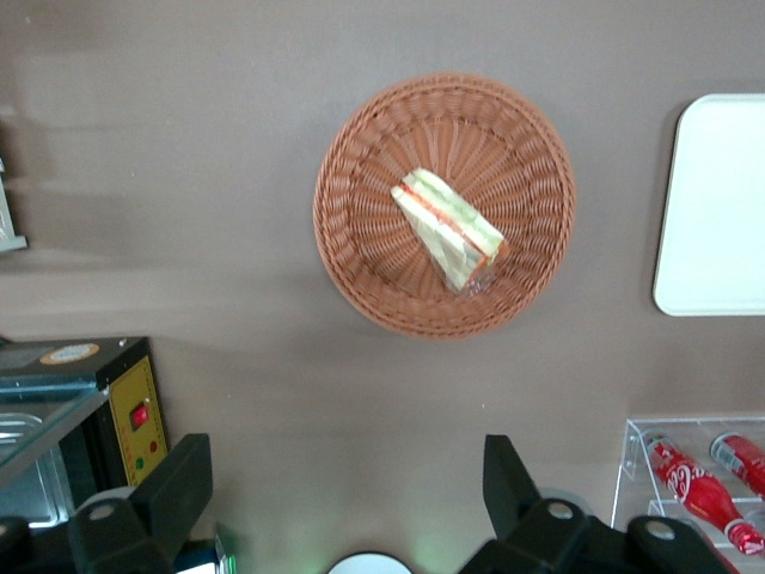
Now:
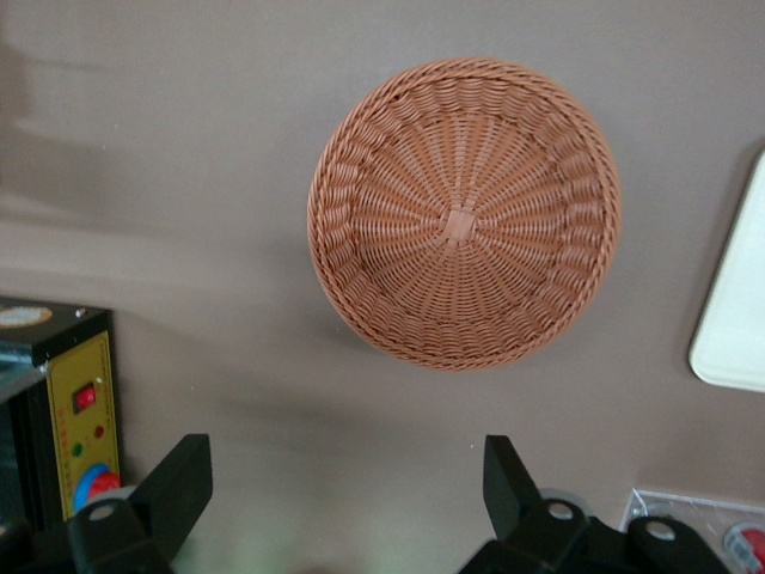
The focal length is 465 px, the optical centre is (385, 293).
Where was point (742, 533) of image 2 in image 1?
[724, 441]
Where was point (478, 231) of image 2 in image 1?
hidden
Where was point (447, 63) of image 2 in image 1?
[413, 81]
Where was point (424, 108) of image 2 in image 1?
[398, 119]
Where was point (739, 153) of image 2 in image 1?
[662, 119]
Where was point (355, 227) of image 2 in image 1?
[354, 230]
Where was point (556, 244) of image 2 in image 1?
[526, 217]
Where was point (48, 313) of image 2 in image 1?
[95, 347]
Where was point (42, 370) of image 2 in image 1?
[105, 393]
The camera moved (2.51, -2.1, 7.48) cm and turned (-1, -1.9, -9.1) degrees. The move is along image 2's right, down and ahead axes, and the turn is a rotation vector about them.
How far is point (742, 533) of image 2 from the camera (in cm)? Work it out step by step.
In image 1: (724, 441)
Lens distortion: small
Without the rotation = (724, 441) rotated by (1, 1.9, 9.1) degrees = (718, 489)
Parallax in y = 489 - 533 = -44 px
Pixels from centre = 489 - 293 = 196 px
Depth = (focal length * move down - pixels from centre * move ahead) / parallax = (465 * (-2.1) - 196 * 7.48) / (-44) = (-976.5 - 1466.08) / (-44) = -2442.58 / (-44) = 55.5 cm
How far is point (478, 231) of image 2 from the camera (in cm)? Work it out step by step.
In image 1: hidden, so can't triangulate
Estimated depth ≈ 48.3 cm
